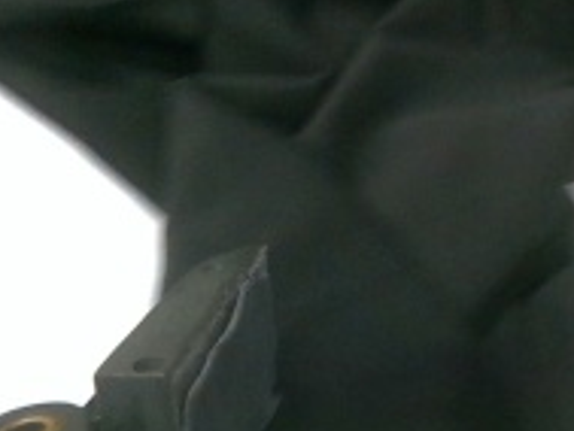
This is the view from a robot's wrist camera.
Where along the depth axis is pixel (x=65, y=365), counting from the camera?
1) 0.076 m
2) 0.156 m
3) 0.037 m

2

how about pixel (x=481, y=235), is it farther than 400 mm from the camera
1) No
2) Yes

1

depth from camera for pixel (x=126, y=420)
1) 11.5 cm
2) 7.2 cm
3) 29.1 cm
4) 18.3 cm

2

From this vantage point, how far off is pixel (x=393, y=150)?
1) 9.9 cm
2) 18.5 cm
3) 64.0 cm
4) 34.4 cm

2

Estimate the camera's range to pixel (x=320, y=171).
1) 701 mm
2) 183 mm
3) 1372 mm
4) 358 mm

2

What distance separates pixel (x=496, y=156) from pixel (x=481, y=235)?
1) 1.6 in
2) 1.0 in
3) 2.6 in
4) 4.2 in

2

